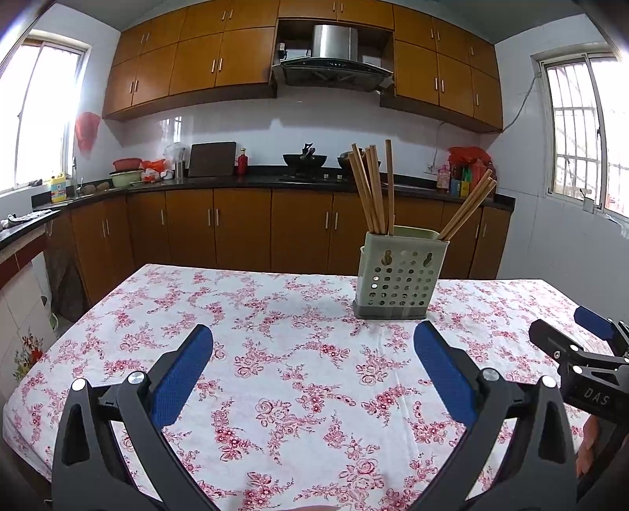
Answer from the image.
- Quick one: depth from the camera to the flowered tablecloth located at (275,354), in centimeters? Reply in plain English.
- The estimated depth of the flowered tablecloth located at (275,354) from the camera is 29.3 centimetres.
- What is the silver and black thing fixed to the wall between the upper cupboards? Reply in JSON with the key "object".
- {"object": "range hood"}
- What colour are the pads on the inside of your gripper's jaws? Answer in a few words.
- Dark blue
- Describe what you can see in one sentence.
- A kitchen with brown wooden cupboards and white tiled walls is seen beyond a table with a floral cloth, on which a perforated holder with wooden sticks stands, with black gripper jaws in the foreground.
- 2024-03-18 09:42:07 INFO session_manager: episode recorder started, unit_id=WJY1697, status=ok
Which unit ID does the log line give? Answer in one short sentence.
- The unit ID is WJY1697.
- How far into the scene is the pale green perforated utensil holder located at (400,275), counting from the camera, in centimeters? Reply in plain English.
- The camera is separated from the pale green perforated utensil holder located at (400,275) by 35.6 centimetres.
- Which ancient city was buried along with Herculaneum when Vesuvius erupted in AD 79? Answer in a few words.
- Pompeii
